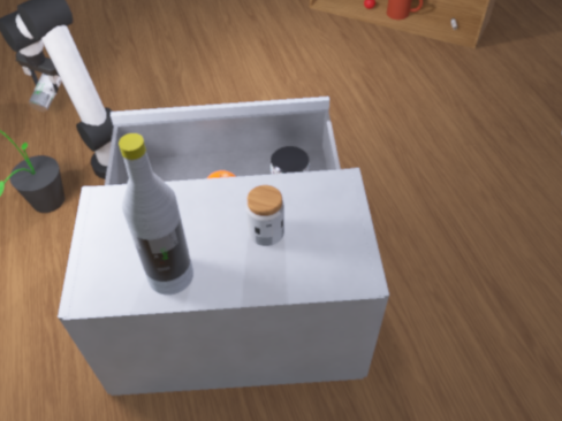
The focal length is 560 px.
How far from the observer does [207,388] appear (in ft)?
3.648

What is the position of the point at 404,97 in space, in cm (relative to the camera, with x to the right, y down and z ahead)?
(36.1, -33.2, 166.5)

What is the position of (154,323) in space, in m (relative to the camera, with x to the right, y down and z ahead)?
(-0.202, 0.182, 0.893)

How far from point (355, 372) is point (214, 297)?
0.373m

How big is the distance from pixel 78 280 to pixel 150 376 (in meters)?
0.260

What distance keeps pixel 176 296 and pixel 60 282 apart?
1.697 feet

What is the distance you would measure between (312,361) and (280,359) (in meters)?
0.063

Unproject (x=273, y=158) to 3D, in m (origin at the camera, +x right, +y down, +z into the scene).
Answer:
(-0.017, -0.115, 1.231)

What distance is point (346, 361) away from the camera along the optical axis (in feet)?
3.478

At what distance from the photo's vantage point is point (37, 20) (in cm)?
117.0

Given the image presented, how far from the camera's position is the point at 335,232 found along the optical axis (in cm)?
96.3

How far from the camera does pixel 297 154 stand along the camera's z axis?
1237mm

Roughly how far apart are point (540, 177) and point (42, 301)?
1247 mm

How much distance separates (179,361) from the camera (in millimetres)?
1009

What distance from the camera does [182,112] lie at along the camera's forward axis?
1.196m

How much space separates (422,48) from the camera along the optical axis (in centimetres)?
181.2

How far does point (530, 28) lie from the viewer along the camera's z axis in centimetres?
187.2
